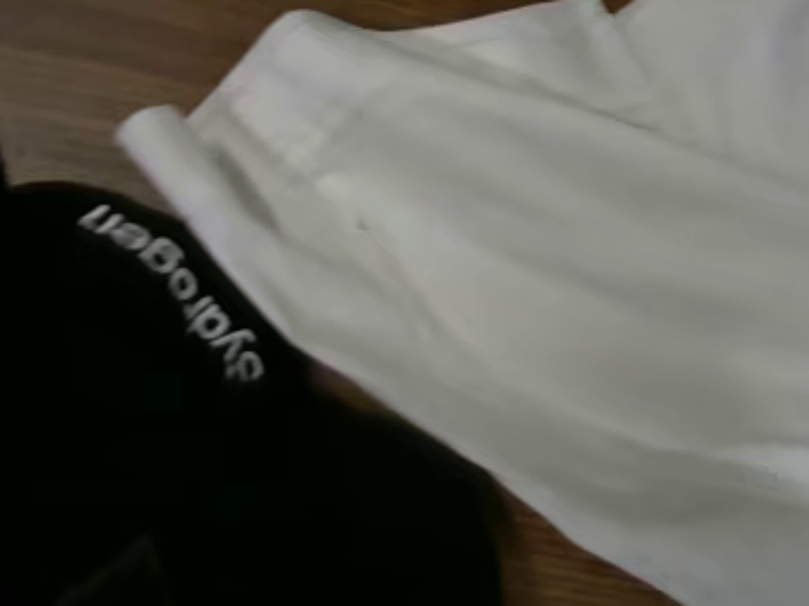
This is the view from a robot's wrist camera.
(1) To keep the part of the white fabric near (756,246) in the shot while discarding one half, right or left, which half goes?
Solution: Left
(2) Should a planner that only sees the right half of the picture be able to grasp the black garment near (59,408)?
Solution: No
(3) If the centre marker had to be moved to sit on the black garment near (59,408), should the marker go left or right?
Solution: Left
